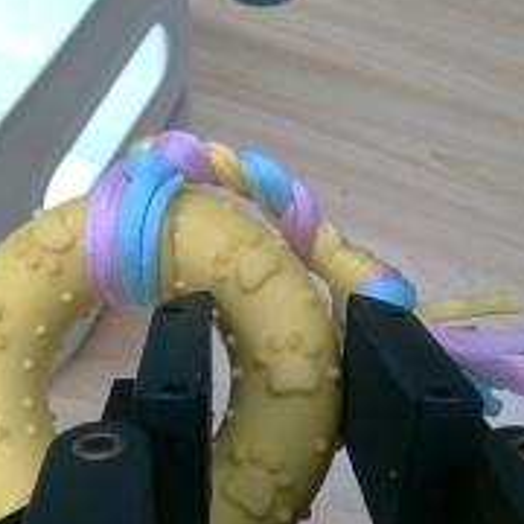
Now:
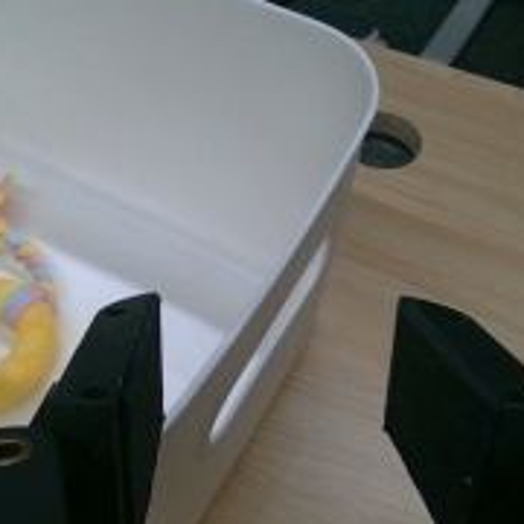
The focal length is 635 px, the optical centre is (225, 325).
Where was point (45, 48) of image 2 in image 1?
out of view
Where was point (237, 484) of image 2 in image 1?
[114, 319]
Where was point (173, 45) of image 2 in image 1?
out of view
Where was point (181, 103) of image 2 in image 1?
out of view
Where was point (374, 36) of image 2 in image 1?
out of view
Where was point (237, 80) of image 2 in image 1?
out of view
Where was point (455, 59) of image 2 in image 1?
out of view
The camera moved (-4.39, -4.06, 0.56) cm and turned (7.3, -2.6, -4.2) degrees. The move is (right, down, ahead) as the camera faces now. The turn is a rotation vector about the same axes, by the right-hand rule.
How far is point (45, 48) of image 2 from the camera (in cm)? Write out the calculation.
Same point in image 1: out of view, so can't triangulate
Depth by eye ≈ 31.1 cm
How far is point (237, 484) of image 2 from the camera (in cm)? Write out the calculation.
Same point in image 1: (114, 319)
Lens distortion: small
With the camera's turn undone = (114, 319) rotated by (-7.3, 2.6, 4.2) degrees = (141, 393)
Parallax in x = 141 - 237 = -96 px
Pixels from centre = 141 - 225 = -84 px
Depth = (focal length * move right - pixels from centre * move ahead) / parallax = (635 * (-4.39) - (-84) * 0.56) / (-96) = (-2787.65 - (-47.04)) / (-96) = -2740.61 / (-96) = 28.5 cm
